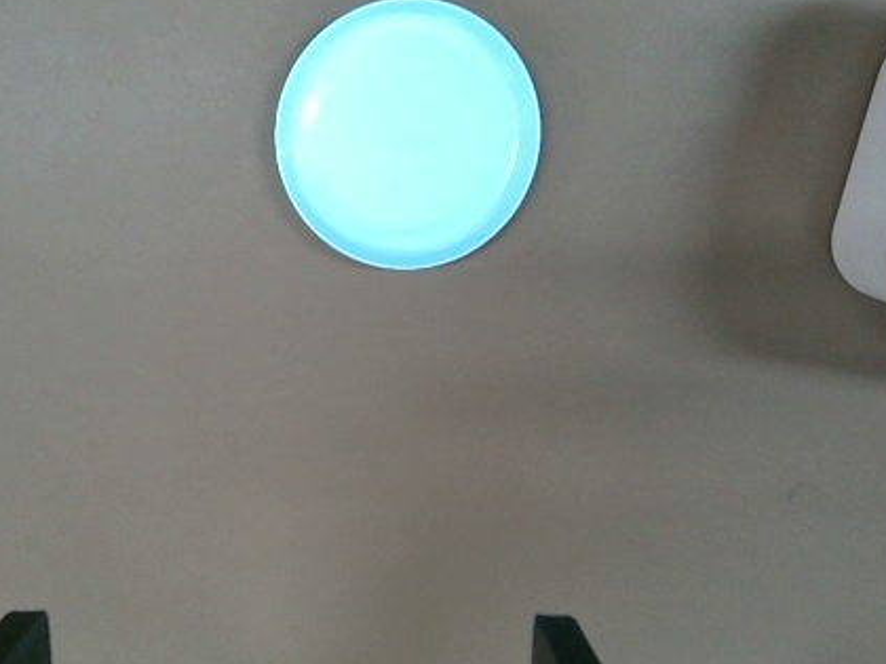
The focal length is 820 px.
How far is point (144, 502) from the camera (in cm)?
66.4
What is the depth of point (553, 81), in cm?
57.8
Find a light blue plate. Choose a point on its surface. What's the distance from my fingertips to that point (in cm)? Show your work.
Where the fingertips would meet: at (290, 661), depth ≈ 16.4 cm
Light blue plate: at (408, 123), depth ≈ 58.2 cm
Ahead = object depth − fingertip depth = 58.2 − 16.4 = 41.8 cm
Right of the fingertips ≈ 5.7 cm
Down from the fingertips ≈ -22.6 cm
Total distance = √(ahead² + right² + down²) = √(41.8² + 5.7² + (-22.6)²) = 47.9 cm
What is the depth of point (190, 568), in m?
0.676
